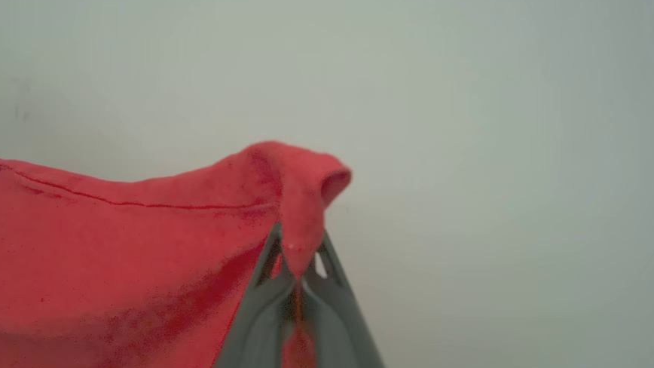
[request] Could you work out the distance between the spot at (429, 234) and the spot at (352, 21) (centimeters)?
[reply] 19.8
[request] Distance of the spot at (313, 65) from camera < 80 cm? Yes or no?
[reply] Yes.
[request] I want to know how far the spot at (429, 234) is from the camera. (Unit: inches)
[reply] 10.7
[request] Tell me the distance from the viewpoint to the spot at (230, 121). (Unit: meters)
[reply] 0.274
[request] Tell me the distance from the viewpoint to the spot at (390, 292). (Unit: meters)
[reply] 0.265
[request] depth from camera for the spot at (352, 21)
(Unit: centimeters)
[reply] 33.8
